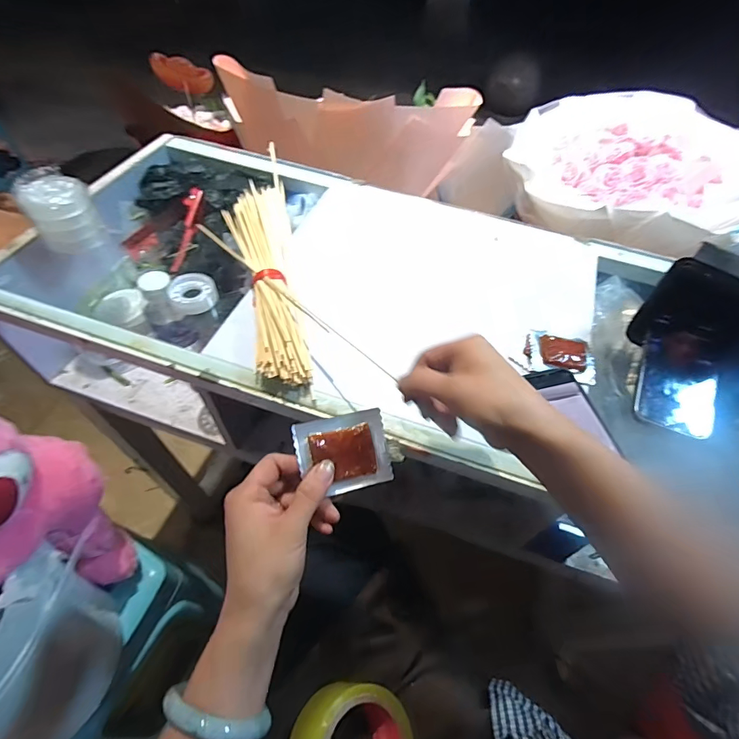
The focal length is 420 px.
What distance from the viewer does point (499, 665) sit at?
88.4 centimetres

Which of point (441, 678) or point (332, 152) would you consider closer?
point (441, 678)

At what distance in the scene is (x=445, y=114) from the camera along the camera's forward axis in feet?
2.716

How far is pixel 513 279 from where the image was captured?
55.9 centimetres

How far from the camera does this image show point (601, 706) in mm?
853

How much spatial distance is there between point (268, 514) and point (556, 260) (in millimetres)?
490

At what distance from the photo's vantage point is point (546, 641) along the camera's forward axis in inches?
35.56

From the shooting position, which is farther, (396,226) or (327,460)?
(396,226)

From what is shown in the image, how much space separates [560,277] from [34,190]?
0.631m

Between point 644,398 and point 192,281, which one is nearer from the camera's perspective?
point 644,398

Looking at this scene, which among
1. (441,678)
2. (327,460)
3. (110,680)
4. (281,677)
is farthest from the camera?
(110,680)

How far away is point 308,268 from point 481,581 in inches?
30.64

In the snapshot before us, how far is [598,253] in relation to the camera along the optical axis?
22.90 inches

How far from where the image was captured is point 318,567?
1.479ft

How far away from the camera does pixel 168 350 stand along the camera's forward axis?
44.7 centimetres

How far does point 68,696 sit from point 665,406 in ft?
2.352

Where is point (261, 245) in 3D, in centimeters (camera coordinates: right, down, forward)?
(-12.7, -14.7, 51.4)

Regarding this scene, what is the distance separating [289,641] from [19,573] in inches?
10.39

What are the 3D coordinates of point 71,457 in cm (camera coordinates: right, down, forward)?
(-34.1, 10.3, 49.4)

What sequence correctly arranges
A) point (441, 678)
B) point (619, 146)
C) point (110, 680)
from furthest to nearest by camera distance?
1. point (619, 146)
2. point (110, 680)
3. point (441, 678)

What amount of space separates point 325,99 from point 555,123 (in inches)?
19.01

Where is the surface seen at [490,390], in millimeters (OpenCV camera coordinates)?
(83, 15, 281)

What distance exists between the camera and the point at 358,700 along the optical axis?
37.1cm
